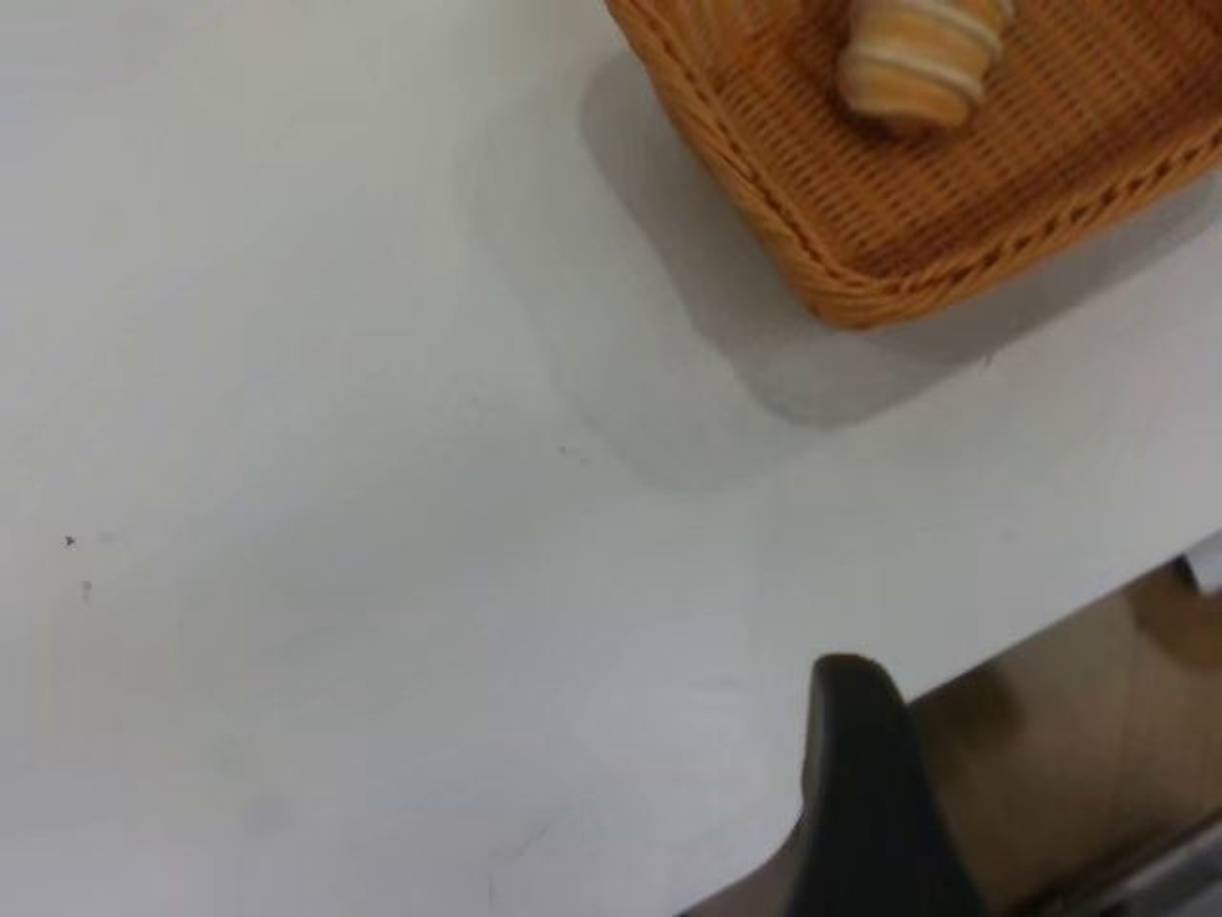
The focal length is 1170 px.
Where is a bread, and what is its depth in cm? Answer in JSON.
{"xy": [917, 67], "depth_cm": 46.2}
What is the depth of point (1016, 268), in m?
0.41
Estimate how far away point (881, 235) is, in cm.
48.2
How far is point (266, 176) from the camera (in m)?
0.51
